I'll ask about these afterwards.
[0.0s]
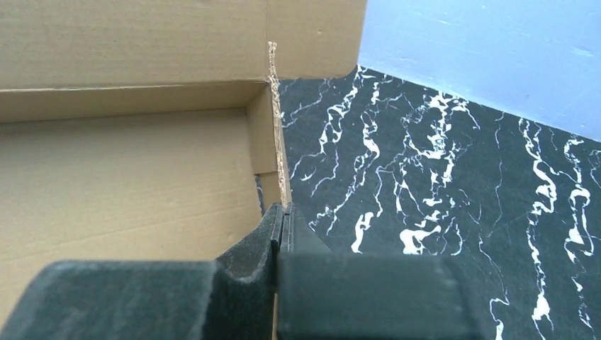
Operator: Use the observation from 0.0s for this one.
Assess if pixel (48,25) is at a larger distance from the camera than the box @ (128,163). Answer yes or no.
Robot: No
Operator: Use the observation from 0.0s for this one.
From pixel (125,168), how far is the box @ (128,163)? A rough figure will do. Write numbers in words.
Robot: Four millimetres
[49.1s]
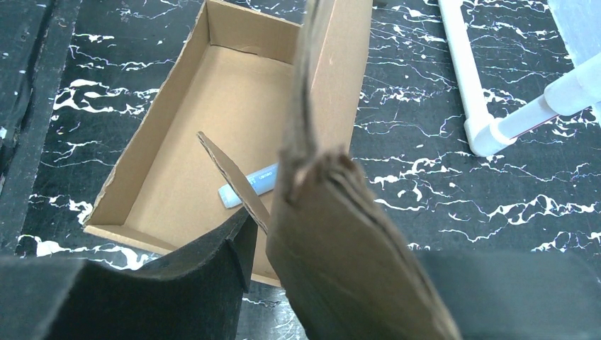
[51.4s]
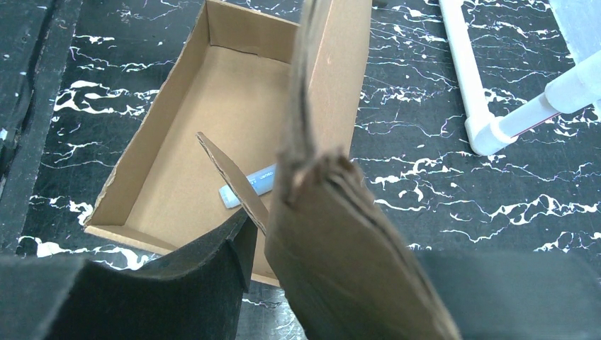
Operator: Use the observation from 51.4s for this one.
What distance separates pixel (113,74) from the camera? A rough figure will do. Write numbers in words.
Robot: Three hundred forty-six millimetres
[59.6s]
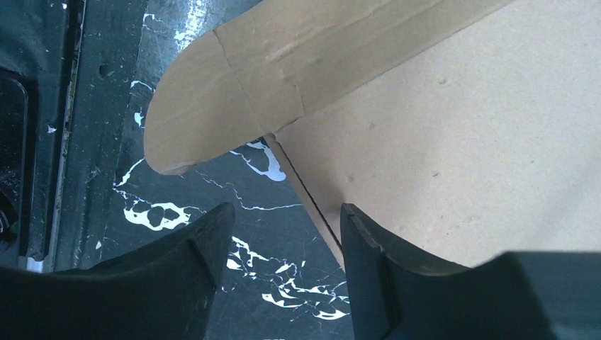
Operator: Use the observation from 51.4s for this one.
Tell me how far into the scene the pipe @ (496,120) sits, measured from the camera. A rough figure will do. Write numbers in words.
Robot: Three hundred forty-two millimetres
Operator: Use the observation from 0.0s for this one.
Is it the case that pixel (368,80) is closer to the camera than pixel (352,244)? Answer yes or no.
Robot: No
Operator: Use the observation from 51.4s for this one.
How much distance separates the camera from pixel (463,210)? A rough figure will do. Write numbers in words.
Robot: Three hundred fifty-three millimetres
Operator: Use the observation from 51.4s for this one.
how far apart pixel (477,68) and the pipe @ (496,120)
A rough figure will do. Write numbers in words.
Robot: Ninety-six millimetres
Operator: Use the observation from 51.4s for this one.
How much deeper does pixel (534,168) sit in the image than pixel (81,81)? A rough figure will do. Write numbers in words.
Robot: Fifty-two millimetres
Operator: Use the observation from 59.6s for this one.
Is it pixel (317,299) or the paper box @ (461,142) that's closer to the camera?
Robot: The paper box @ (461,142)
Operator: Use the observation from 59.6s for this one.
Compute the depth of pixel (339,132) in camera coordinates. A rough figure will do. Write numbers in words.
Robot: One hundred forty-one millimetres
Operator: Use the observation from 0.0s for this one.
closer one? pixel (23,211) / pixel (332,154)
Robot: Pixel (23,211)
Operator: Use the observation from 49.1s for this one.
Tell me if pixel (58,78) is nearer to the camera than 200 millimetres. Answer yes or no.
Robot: No
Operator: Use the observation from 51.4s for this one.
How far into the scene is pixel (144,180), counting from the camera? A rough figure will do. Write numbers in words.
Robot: Three hundred seven millimetres
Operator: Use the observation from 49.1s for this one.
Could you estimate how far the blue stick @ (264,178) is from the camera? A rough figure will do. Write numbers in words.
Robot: Three hundred twelve millimetres
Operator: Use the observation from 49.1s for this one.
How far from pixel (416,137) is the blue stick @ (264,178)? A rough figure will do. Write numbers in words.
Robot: One hundred ninety-eight millimetres
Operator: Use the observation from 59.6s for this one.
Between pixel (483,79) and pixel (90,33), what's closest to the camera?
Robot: Pixel (483,79)
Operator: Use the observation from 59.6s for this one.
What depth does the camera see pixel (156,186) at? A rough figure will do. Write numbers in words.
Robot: Two hundred ten millimetres
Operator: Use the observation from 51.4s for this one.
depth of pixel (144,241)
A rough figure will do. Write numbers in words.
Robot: Two hundred forty-five millimetres
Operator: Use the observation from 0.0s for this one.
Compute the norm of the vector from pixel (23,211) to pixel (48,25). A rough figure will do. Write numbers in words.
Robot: One hundred twelve millimetres
